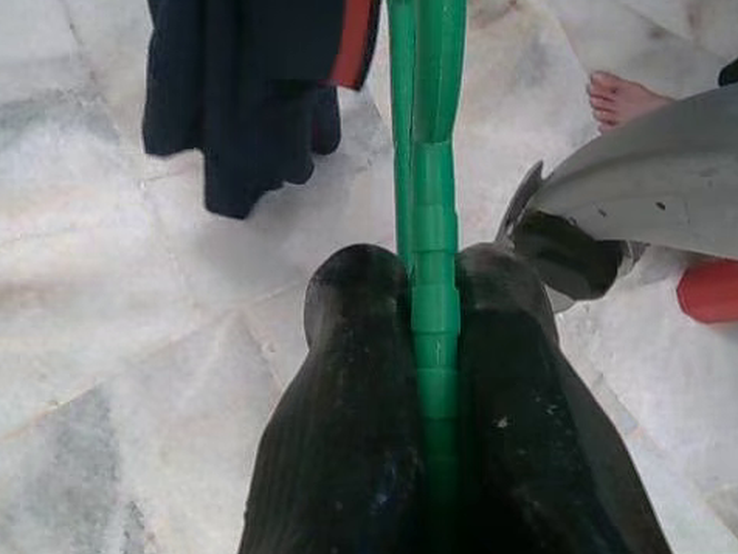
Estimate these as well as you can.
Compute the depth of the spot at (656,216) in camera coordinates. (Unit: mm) roughly 330 millimeters
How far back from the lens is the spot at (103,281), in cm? roughly 71.3 centimeters
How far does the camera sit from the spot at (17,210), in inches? roughly 27.7 inches
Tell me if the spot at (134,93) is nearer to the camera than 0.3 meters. no
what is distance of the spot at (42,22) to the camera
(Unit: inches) roughly 29.3 inches
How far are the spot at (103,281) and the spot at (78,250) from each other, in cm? roughly 4.6 centimeters
